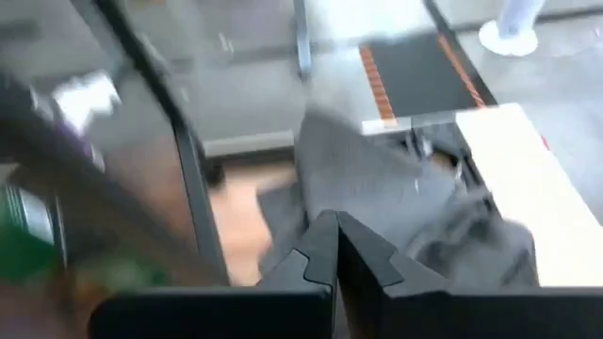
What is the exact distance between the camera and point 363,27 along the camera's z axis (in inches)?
80.05

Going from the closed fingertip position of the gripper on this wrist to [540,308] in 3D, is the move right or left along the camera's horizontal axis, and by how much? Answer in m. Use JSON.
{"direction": "right", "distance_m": 0.016}

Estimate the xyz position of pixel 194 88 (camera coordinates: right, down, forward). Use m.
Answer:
(-0.688, -0.497, 1.848)

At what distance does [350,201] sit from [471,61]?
1.768 metres

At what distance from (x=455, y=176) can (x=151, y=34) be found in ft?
8.429

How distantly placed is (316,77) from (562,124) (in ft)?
4.051

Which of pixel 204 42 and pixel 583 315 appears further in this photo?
pixel 204 42

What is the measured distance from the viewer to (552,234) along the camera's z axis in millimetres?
317

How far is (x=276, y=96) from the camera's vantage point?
172.8cm

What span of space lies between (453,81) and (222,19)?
1.713m

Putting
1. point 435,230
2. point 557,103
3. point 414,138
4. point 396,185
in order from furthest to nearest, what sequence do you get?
point 557,103, point 414,138, point 396,185, point 435,230

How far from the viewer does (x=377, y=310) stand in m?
0.061

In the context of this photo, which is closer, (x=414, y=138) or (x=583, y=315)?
(x=583, y=315)

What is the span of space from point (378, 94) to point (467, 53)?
2.065ft

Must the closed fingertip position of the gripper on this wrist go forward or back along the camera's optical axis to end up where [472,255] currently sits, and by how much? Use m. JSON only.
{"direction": "forward", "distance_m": 0.158}

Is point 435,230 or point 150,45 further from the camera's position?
point 150,45

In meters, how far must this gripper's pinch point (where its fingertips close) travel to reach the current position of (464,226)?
0.229

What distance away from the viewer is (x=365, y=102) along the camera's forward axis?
1622 mm

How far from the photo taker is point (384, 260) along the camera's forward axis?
6.9cm

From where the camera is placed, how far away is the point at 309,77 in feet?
5.872

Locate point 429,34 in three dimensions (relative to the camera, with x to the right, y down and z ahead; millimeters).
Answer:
(767, -861, 1911)

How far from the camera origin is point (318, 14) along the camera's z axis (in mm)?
2185

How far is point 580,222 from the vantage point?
0.325m

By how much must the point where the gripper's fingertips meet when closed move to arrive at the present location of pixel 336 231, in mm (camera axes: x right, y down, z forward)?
(-2, -1, -22)

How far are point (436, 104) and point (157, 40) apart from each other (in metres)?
1.976

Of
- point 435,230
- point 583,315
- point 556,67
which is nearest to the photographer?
point 583,315

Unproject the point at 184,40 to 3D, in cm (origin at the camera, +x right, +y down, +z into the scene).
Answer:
(-88.8, -93.4, 217.8)
